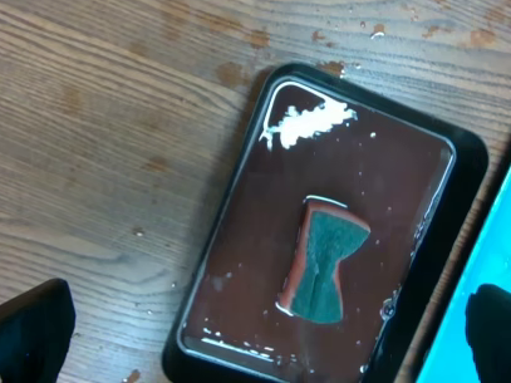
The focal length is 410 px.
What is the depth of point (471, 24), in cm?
34.3
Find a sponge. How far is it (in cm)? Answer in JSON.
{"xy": [335, 231], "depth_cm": 32.7}
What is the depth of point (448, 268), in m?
0.368
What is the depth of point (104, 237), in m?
0.341
